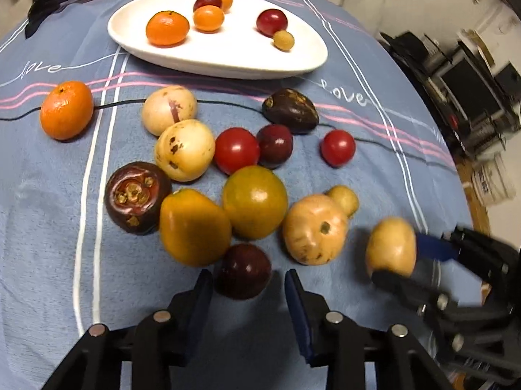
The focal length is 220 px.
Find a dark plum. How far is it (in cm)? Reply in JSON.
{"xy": [244, 271], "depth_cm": 11.1}
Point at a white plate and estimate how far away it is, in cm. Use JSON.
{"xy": [234, 64], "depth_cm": 13.8}
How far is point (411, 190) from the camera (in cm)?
20.8
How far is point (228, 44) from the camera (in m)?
0.193
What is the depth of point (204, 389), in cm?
10.2
